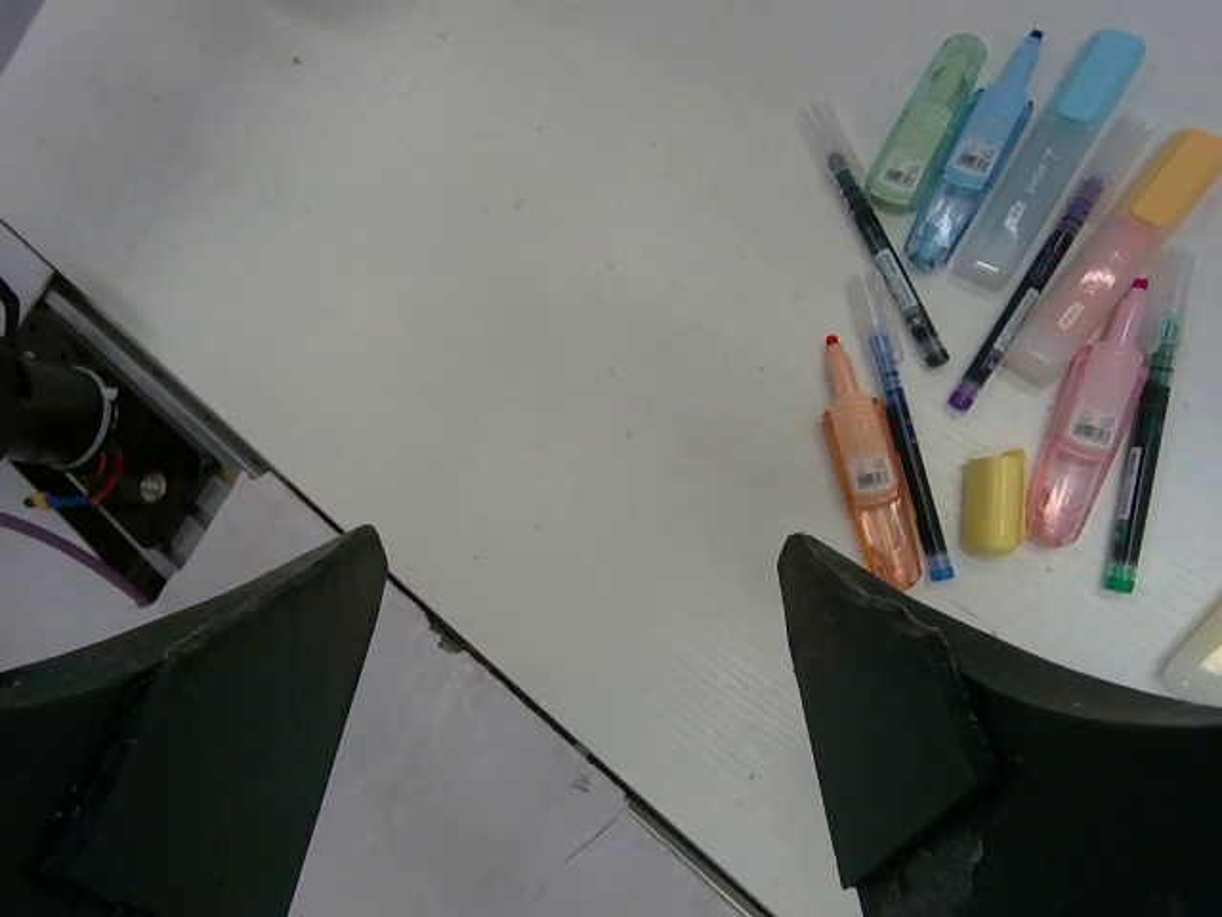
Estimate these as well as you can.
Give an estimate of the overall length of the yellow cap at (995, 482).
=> 1.6 inches
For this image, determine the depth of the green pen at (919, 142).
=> 13.2 inches
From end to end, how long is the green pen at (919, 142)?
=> 3.5 inches
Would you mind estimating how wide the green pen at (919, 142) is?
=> 1.0 inches
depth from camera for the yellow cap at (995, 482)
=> 11.9 inches
